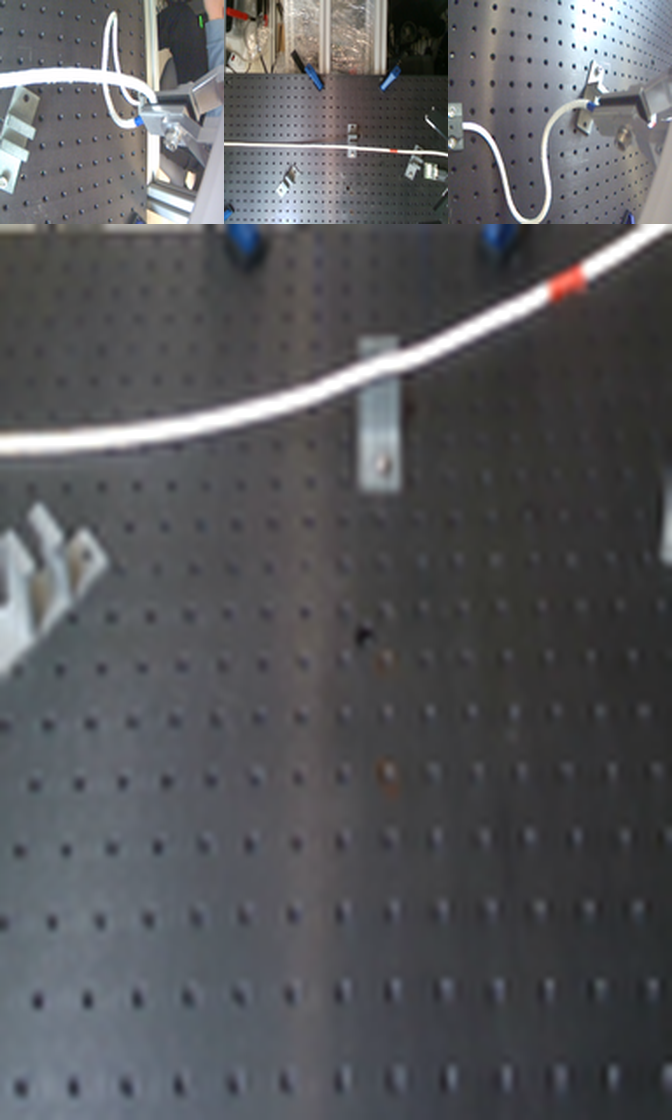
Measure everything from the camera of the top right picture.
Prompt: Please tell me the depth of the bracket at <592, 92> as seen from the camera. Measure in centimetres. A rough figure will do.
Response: 28 centimetres, roughly.

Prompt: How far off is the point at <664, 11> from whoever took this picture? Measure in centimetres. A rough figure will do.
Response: Its depth is about 48 centimetres.

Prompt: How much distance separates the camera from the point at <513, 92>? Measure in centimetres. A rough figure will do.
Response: Depth: 22 centimetres.

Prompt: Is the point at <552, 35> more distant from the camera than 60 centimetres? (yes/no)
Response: no

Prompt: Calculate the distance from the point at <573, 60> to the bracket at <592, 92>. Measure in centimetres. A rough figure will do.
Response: 5 centimetres

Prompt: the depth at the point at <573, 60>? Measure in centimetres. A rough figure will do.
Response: It's roughly 28 centimetres from the lens.

